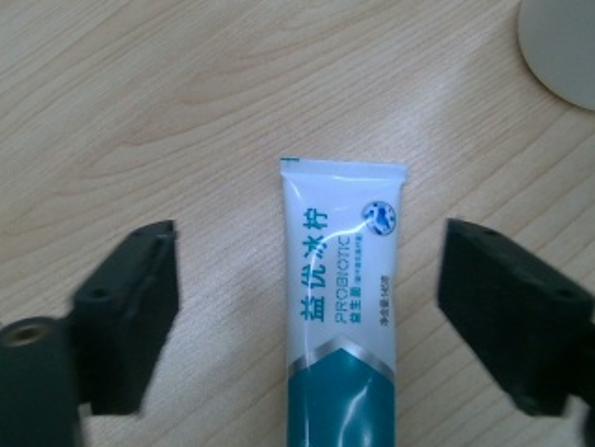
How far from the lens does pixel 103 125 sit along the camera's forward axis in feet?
0.548

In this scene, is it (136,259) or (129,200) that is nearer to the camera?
(136,259)

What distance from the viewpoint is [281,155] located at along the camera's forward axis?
16.1 centimetres

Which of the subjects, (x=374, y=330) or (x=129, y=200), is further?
(x=129, y=200)

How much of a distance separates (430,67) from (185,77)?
0.102 m

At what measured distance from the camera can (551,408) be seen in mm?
75

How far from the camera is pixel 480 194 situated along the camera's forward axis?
6.13 inches

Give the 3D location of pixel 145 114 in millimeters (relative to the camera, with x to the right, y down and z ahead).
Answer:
(-65, -46, 167)

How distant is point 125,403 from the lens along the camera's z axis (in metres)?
0.070

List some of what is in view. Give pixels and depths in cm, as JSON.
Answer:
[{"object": "toothpaste tube", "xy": [341, 308], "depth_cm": 13.2}]

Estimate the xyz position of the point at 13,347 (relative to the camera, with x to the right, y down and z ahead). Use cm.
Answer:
(-4.4, 1.9, 5.9)

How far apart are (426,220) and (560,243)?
4.7 centimetres

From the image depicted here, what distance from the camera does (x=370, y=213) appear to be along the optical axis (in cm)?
14.2

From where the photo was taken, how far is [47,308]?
0.499ft

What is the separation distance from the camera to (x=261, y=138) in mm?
163

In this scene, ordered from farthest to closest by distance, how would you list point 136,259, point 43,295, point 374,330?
point 43,295
point 374,330
point 136,259

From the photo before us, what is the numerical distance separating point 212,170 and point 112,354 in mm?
105

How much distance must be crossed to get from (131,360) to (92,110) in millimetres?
138
